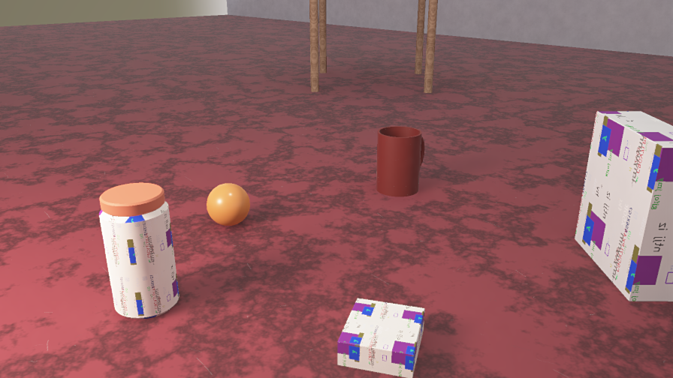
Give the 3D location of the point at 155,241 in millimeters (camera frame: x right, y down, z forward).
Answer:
(-199, 57, 609)

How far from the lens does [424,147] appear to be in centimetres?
104.5

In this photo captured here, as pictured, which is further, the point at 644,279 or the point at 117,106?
the point at 117,106

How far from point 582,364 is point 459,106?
1.181 metres

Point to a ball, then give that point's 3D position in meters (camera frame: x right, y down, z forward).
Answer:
(228, 204), at (-0.162, 0.023, 0.837)

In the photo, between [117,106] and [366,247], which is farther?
[117,106]

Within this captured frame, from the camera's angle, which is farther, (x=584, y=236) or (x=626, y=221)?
(x=584, y=236)

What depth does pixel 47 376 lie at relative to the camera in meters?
0.547

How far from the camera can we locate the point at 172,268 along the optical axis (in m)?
0.643

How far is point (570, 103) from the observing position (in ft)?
5.574

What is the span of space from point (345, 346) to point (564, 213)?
53.4 centimetres

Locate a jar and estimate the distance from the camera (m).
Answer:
(139,250), 0.602 m

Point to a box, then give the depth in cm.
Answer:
(381, 337), 55.7 cm

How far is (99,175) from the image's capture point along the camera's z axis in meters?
1.096

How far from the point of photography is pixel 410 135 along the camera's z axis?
1.017 metres

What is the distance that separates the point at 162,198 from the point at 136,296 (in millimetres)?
114

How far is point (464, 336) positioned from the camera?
60.8 cm

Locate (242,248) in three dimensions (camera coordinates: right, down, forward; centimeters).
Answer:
(-13.5, 8.6, 80.3)

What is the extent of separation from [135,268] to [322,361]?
22.8 centimetres

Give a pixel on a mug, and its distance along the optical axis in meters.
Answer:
(399,160), 0.965 meters

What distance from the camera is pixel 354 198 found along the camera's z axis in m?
0.983
